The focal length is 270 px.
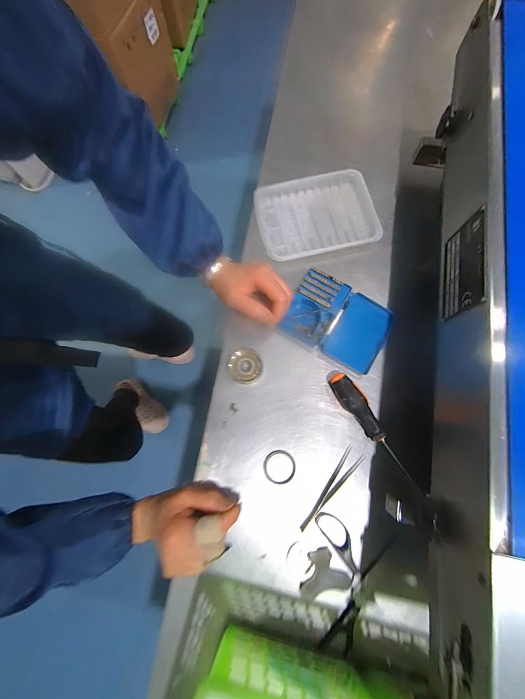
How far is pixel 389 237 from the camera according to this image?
0.453 metres

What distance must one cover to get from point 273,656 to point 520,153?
29.57 inches

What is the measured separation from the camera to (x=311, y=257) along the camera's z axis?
44.0 centimetres

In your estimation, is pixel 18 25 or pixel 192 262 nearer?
pixel 18 25

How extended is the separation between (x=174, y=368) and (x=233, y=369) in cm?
77.5

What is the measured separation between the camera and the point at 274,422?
37.6 centimetres

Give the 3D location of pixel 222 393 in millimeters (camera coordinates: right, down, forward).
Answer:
(-56, 62, 382)

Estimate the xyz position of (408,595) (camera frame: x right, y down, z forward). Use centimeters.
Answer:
(17.7, 29.9, 33.3)

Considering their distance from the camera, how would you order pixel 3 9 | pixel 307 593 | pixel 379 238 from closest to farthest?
pixel 3 9 < pixel 307 593 < pixel 379 238

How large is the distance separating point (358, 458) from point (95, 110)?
0.461 metres

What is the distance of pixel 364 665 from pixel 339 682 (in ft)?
0.196

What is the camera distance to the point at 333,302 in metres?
0.395

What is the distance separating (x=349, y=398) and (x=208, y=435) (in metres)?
0.194

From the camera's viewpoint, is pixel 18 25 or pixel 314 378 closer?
pixel 18 25

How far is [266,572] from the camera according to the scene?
1.076ft

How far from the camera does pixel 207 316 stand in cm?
103.4

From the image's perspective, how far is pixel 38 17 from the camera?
0.202 metres

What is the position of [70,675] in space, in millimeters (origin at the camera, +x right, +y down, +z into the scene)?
(-294, 499, 419)

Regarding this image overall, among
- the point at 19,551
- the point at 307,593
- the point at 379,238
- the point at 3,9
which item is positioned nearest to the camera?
the point at 3,9

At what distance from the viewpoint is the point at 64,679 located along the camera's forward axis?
414 mm

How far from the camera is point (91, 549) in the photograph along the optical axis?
0.307 meters

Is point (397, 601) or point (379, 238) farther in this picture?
point (379, 238)

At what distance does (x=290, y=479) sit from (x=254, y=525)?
0.229 feet
